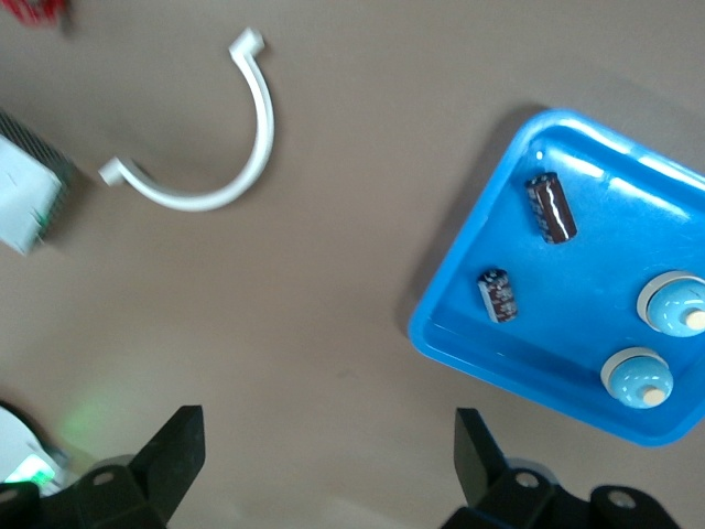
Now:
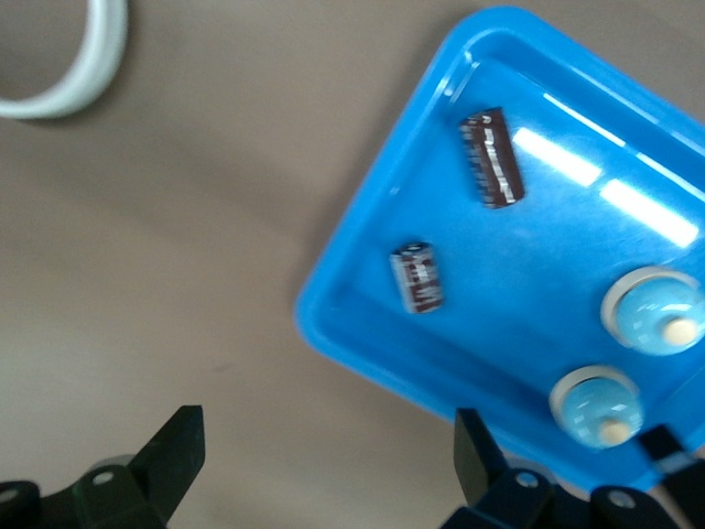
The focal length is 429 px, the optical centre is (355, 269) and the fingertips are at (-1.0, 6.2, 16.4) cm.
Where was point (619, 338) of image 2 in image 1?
[652, 325]
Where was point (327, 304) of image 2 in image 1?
[431, 321]
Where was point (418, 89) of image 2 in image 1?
[499, 165]
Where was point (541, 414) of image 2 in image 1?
[595, 387]
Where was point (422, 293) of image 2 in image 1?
[504, 307]
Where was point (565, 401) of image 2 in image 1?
[613, 376]
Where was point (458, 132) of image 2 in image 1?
[526, 192]
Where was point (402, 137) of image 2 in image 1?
[489, 201]
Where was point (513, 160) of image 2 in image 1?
[568, 210]
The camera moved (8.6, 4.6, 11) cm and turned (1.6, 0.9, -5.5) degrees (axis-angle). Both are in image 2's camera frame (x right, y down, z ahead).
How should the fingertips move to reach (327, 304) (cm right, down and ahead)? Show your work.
Match in image 1: (431, 321)
Lens distortion: small
With the camera's turn undone = (431, 321) rotated by (-1.6, -0.9, 5.5) degrees = (418, 340)
Parallax in x = 418 - 327 = 91 px
Pixels from centre = 418 - 355 = 63 px
Depth = (focal length * move right - pixels from centre * move ahead) / parallax = (429 * 8.6 - 63 * 11) / 91 = (3689.4 - 693) / 91 = 2996.4 / 91 = 32.9 cm
Right of the camera = (x - centre x) * depth / focal length = (327 - 355) * 32.9 / 429 = -2.1 cm
Down from the camera = (y - centre y) * depth / focal length = (304 - 269) * 32.9 / 429 = 2.7 cm
From the fingertips = (right, down, depth) - fingertips = (-2.1, 2.7, 32.9) - (-1.0, 6.2, 16.4) = (-1.1, -3.5, 16.5) cm
Between the fingers? no
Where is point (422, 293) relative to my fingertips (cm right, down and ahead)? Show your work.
Match in image 1: (504, 307)
Lens distortion: small
With the camera's turn undone = (504, 307) rotated by (-1.6, -0.9, 5.5) degrees = (492, 333)
Parallax in x = 492 - 422 = 70 px
Pixels from centre = 492 - 355 = 137 px
Depth = (focal length * move right - pixels from centre * move ahead) / parallax = (429 * 8.6 - 137 * 11) / 70 = (3689.4 - 1507) / 70 = 2182.4 / 70 = 31.2 cm
Right of the camera = (x - centre x) * depth / focal length = (422 - 355) * 31.2 / 429 = 4.9 cm
Down from the camera = (y - centre y) * depth / focal length = (293 - 269) * 31.2 / 429 = 1.7 cm
From the fingertips = (right, down, depth) - fingertips = (4.9, 1.7, 31.2) - (-1.0, 6.2, 16.4) = (5.9, -4.5, 14.8) cm
Between the fingers? no
